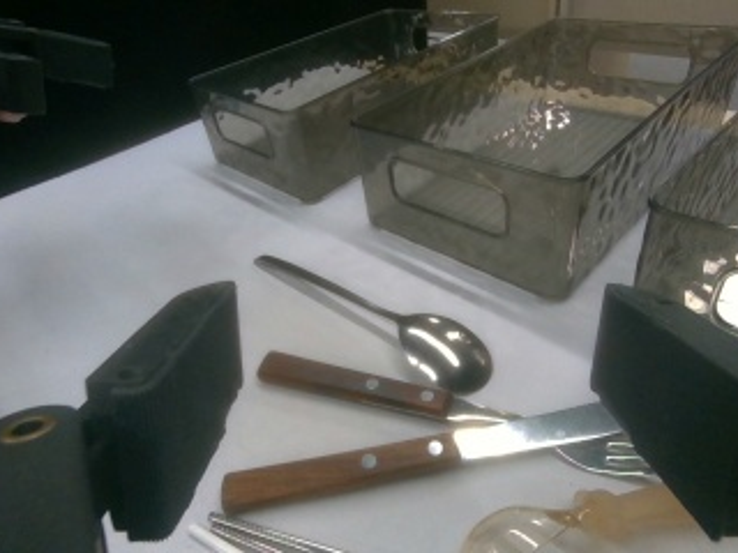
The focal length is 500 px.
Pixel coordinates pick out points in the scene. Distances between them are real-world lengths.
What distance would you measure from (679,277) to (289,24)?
1.089m

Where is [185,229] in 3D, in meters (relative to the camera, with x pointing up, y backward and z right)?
(0.037, -0.391, -0.143)

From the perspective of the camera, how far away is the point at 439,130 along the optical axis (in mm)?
380

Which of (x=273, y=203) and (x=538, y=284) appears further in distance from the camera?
(x=273, y=203)

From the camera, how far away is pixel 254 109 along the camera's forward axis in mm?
372

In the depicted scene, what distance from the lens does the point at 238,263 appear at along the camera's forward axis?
13.59 inches

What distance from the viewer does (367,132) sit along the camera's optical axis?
0.303 meters

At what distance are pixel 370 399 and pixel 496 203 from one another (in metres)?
0.128

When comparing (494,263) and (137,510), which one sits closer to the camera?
(137,510)

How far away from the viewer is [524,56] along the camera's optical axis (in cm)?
42.7

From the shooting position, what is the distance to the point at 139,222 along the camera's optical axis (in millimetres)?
410

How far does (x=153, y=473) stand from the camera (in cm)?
6.7

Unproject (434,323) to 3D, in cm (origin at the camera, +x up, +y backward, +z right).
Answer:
(-2.4, -25.7, 3.4)

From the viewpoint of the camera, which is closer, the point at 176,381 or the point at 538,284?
the point at 176,381

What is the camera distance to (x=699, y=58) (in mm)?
383

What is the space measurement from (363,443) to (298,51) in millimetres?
416

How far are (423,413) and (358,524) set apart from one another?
2.11 inches

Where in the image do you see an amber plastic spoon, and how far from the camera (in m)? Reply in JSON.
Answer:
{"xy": [575, 524], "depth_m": 0.182}
